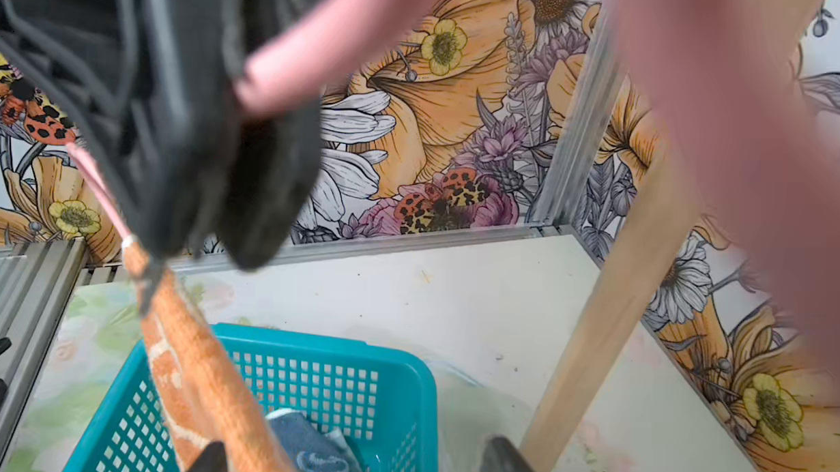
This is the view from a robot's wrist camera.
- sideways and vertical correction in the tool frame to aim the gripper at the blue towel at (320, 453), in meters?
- 0.033 metres to the left / 0.279 metres down
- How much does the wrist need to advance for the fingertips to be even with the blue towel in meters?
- 0.202 metres
